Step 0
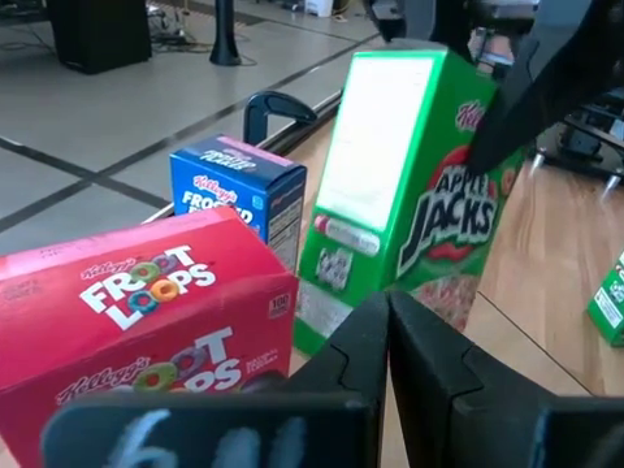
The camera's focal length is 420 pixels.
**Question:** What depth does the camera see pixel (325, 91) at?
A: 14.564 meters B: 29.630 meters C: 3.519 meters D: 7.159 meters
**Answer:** C

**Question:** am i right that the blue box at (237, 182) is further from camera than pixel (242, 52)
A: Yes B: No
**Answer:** B

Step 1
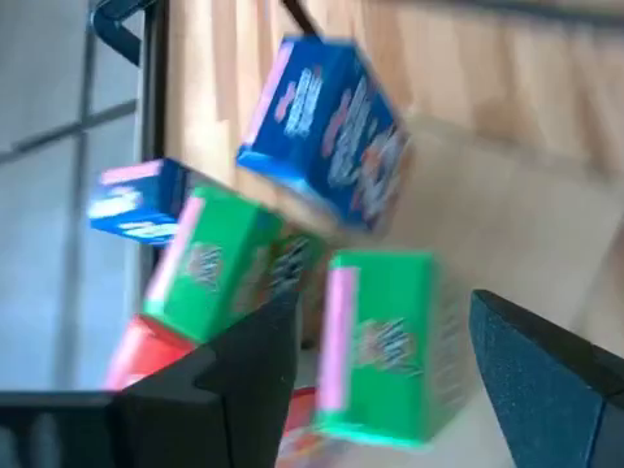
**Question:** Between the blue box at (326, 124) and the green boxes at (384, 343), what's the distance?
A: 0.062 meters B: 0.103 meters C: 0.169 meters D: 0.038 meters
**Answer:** B

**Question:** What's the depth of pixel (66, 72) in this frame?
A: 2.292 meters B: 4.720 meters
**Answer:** A

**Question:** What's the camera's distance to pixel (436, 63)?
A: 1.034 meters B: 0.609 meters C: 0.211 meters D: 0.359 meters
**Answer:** D

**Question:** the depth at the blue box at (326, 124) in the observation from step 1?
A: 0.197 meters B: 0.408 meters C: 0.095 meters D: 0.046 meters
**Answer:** A

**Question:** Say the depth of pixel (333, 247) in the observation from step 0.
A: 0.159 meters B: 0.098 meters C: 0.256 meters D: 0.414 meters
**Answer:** A

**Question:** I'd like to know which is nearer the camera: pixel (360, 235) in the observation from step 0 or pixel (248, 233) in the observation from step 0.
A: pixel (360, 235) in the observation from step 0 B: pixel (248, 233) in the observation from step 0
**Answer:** B

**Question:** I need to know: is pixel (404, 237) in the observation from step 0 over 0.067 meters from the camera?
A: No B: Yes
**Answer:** B

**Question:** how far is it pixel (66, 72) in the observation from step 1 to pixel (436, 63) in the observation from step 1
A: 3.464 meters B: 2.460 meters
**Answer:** B

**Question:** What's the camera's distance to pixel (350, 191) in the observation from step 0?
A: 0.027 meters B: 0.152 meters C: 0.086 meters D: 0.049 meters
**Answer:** B

